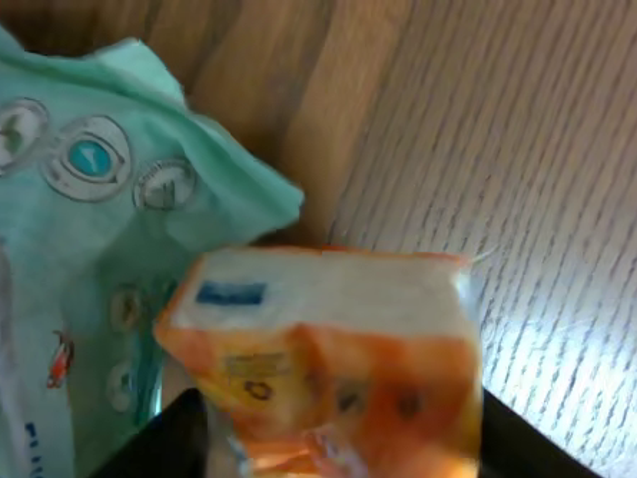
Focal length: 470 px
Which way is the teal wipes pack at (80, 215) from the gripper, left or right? left
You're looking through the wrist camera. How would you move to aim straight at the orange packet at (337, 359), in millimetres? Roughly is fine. 3 millimeters to the right, 26 millimeters up
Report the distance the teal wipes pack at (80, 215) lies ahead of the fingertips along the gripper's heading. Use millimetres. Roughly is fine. 9 millimeters
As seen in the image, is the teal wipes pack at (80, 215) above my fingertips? yes
